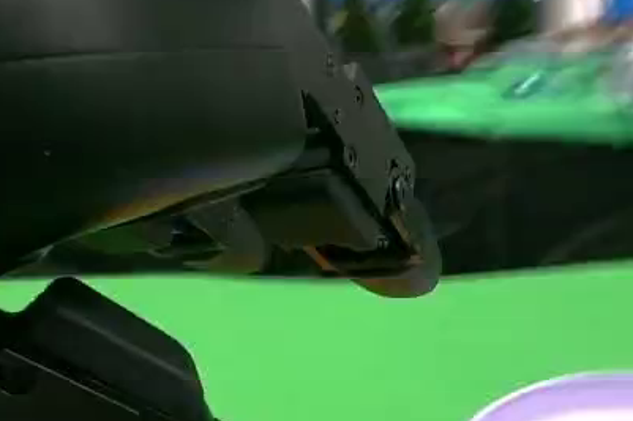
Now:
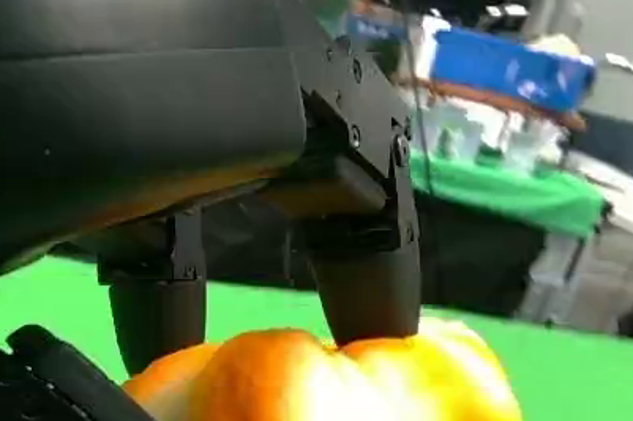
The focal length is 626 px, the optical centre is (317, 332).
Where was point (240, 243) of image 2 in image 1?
[449, 234]
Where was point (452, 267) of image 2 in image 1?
out of view
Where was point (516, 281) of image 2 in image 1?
out of view
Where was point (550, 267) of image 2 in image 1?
out of view
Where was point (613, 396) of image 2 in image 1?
out of view
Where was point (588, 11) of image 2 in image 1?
out of view
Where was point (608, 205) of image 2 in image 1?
out of view
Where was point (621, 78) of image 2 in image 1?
out of view
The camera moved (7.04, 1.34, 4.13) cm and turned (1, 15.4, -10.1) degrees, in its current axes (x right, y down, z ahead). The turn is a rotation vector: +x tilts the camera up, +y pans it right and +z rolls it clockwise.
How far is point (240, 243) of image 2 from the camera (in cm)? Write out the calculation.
Match in image 1: (449, 234)
Lens distortion: small
Without the rotation = (449, 234) rotated by (-1, -15.4, 10.1) degrees = (293, 257)
Parallax in x = 293 - 240 = 53 px
Pixels from centre = 293 - 317 = -24 px
Depth = (focal length * move right - pixels from centre * move ahead) / parallax = (626 * 7.04 - (-24) * 4.13) / 53 = (4407.04 - (-99.12)) / 53 = 4506.16 / 53 = 85.0 cm
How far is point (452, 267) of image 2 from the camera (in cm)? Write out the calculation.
Match in image 1: out of view, so can't triangulate
Depth ~ 90.8 cm
